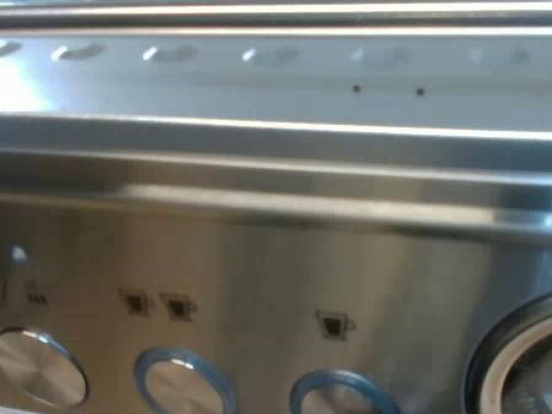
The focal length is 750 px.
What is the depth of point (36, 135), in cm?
11.3
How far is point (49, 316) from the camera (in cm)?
13.4
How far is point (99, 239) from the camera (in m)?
0.120
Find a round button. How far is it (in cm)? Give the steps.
Position in the image: (39, 366)
Endpoints: (0, 333), (82, 401)
Size in the image = sqrt((82 - 0)^2 + (401 - 333)^2) = 107 px
True size ≈ 2.0 cm
Distance from the camera = focal length * true size / size in the image = 750 * 2.0 / 107 = 14.0 cm
